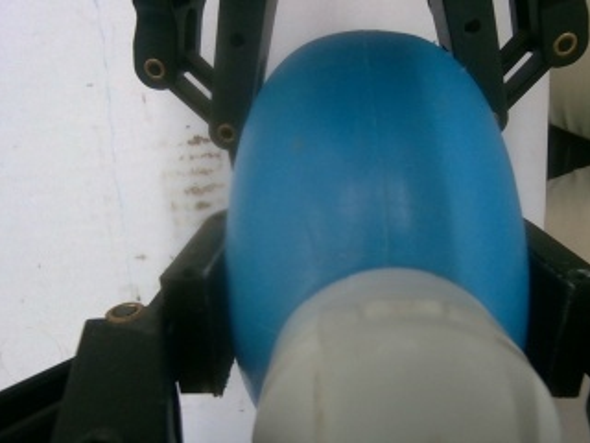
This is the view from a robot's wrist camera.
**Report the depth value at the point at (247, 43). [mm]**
94

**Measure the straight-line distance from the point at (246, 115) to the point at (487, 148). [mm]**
55

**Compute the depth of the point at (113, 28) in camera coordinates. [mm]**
280

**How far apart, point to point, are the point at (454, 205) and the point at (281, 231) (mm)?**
30

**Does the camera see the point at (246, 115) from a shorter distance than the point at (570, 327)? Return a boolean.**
False

